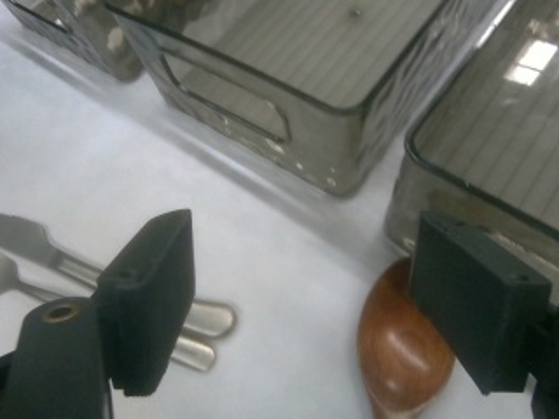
Which of these is closer to the viewer: point x=554, y=81 or the brown wooden spoon at x=404, y=350?
the brown wooden spoon at x=404, y=350

For this image, determine the depth of point x=248, y=355.
around 0.184 meters

What distance is point x=180, y=266 from the camera at?
around 0.085 meters

Could you work out the distance between point x=133, y=123 and point x=248, y=355?
around 0.172 meters

Is point x=133, y=123 more distant from the camera than 0.5 meters?
no

Pick the farther one: point x=395, y=156 or point x=172, y=294.
point x=395, y=156

In this picture, how far from the camera is point x=109, y=133?
around 0.256 meters

What's the length of the vector from point x=109, y=133 to the brown wooden spoon at x=404, y=350?
around 0.224 meters

